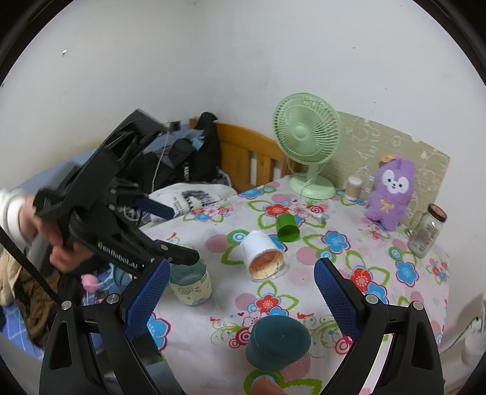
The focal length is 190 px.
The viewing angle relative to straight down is 59°.
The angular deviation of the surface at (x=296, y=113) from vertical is 10°.
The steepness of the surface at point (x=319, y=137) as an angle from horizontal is 85°.
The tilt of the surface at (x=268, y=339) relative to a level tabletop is 3°.
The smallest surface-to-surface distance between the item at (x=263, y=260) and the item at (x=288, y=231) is 0.054 metres.
